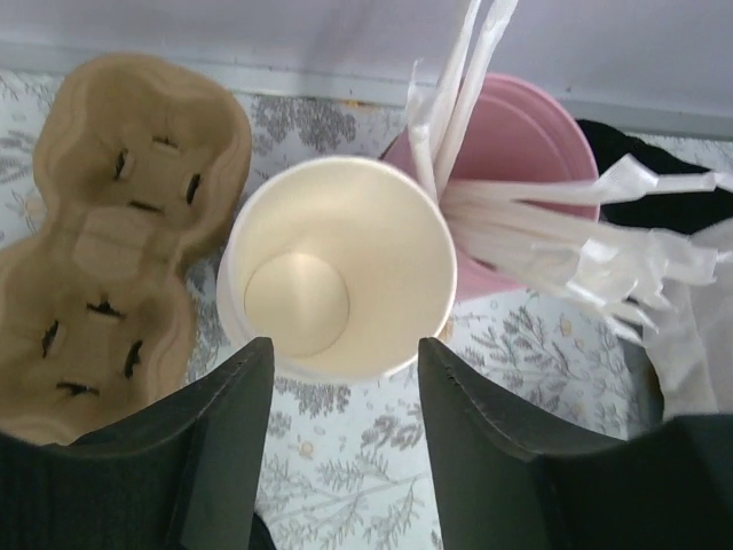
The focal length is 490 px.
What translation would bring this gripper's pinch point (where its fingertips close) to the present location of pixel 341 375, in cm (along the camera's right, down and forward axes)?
(-0.5, 2.1, 5.3)

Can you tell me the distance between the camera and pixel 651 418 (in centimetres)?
42.6

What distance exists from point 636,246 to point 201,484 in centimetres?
15.6

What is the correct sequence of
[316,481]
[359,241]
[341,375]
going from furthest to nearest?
[316,481] > [359,241] > [341,375]

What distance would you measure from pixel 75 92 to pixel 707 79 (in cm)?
52.0

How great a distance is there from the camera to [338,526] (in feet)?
1.097

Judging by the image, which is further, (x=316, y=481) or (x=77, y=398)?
(x=316, y=481)

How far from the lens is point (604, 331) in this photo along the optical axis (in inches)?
16.88

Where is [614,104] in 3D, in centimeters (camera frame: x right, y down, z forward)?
(24.2, -16.6, 48.5)

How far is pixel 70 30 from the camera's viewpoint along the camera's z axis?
32.9cm

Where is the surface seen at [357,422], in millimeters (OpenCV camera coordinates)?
(-6, 105, 351)

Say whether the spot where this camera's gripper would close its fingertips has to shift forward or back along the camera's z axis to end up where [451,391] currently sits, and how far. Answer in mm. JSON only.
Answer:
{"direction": "back", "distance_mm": 50}

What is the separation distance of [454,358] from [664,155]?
1.283 feet

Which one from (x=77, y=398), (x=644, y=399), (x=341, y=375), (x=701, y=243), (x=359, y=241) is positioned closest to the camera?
(x=341, y=375)

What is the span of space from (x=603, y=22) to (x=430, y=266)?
0.284m

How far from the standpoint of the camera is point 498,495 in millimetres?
67

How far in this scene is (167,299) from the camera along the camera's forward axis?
26.6 cm

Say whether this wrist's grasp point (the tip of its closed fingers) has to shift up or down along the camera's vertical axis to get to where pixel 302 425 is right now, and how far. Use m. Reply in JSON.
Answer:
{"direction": "down", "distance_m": 0.084}

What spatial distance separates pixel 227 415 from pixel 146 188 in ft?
0.842

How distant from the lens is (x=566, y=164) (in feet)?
0.889

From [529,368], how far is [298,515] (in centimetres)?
21.0

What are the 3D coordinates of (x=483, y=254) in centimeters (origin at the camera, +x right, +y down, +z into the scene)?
(5.2, -0.9, 22.1)

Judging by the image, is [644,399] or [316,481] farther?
[644,399]

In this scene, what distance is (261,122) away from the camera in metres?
0.372

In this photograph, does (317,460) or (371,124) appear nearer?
(317,460)

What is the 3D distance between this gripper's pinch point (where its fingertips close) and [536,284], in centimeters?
7.5

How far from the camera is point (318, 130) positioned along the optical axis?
0.384m
